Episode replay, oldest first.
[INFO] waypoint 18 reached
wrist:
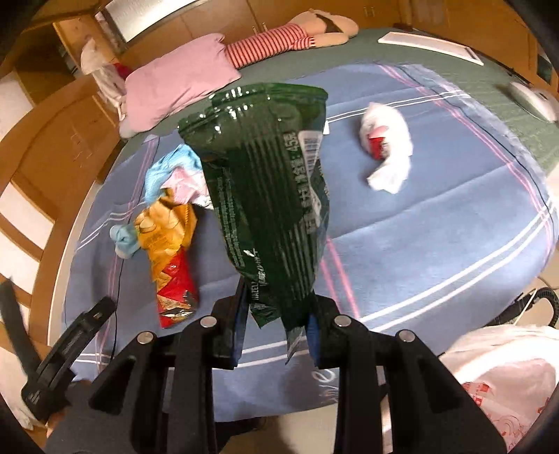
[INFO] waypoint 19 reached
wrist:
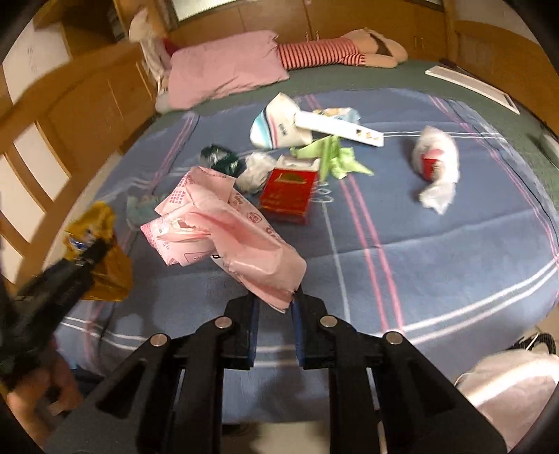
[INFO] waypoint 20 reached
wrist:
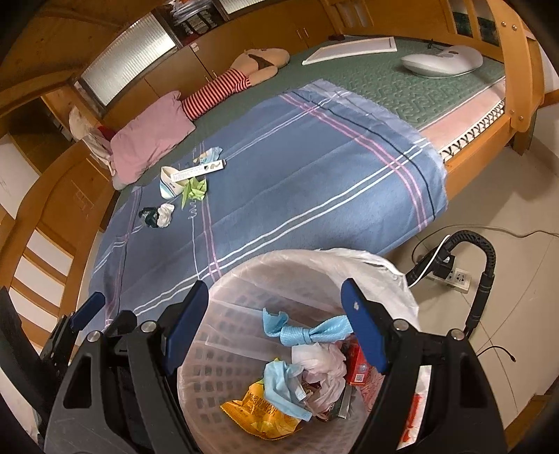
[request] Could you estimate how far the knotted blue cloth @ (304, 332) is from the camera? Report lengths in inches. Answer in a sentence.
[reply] It's about 10.3in away.
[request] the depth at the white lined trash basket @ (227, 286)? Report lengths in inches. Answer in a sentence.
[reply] I'd estimate 9.6in.
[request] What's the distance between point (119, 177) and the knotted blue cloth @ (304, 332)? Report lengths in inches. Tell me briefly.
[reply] Straight line: 45.4in.
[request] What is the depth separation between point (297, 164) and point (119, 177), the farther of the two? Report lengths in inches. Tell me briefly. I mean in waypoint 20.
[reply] Around 20.1in, I think.
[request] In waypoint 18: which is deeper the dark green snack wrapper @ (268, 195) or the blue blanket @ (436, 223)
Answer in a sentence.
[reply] I'd go with the blue blanket.
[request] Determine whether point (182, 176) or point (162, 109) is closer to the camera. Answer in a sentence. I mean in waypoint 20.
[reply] Point (182, 176) is closest.
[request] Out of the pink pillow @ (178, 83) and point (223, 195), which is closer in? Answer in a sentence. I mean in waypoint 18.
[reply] Point (223, 195) is nearer the lens.
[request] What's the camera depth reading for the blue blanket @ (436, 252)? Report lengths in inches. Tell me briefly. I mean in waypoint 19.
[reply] Roughly 6.8in from the viewpoint.
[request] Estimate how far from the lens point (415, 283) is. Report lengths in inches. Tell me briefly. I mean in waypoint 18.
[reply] About 6.4in from the camera.
